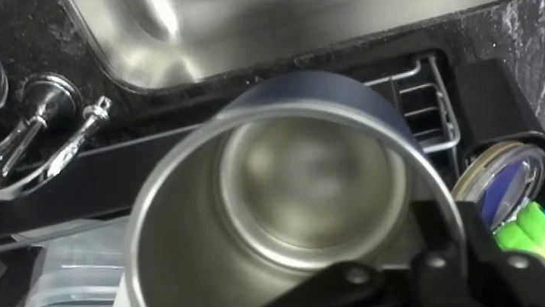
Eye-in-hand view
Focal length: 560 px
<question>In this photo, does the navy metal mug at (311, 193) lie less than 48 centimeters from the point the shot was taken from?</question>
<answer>yes</answer>
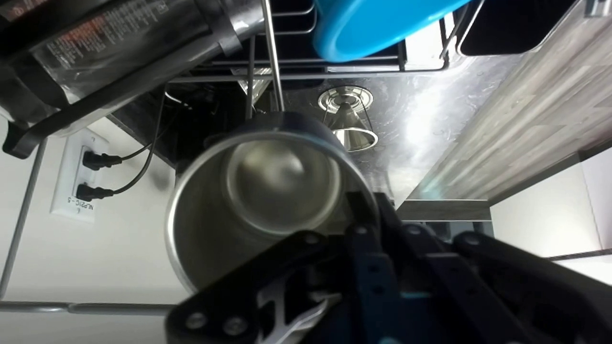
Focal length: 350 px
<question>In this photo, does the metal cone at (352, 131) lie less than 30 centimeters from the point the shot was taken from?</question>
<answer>no</answer>
